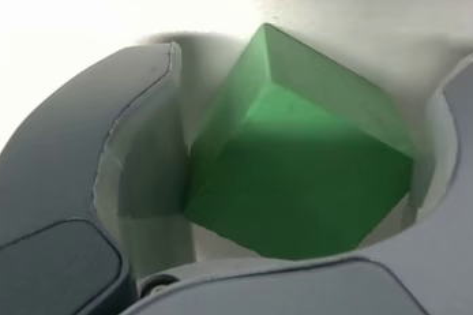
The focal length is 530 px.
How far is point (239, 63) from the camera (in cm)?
13.9
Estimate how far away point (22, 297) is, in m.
0.065
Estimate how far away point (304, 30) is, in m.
0.141
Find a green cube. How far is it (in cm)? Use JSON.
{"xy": [299, 161], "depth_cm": 11.2}
